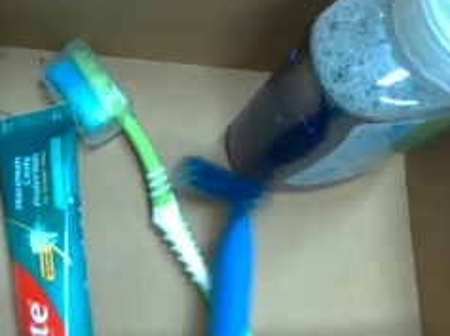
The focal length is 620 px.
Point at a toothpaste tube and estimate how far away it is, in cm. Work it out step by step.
Position in the image: (35, 135)
Opposite edges: (15, 268), (84, 258)
Span in pixels = √((84 − 15)² + (268 − 258)²) = 70 px
Real span ≈ 2.4 cm
Distance from the camera = focal length × real span ÷ span in pixels = 620 × 2.4 ÷ 70 = 21.3 cm
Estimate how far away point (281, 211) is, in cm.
26.6
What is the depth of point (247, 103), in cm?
24.7
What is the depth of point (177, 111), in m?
0.259
